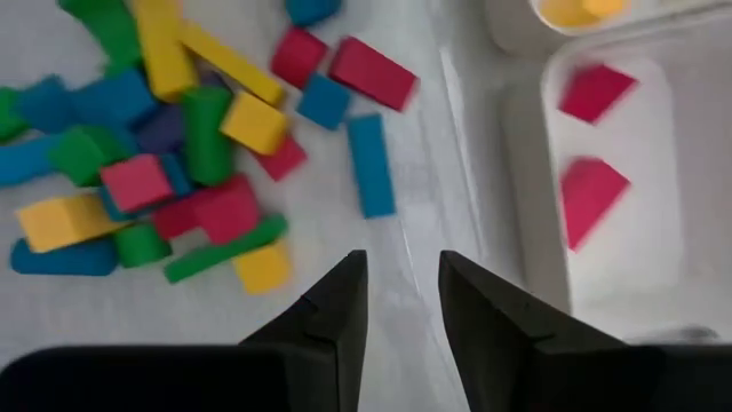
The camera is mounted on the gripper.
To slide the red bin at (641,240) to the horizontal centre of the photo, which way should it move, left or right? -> Left.
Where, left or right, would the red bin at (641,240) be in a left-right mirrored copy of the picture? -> Left.
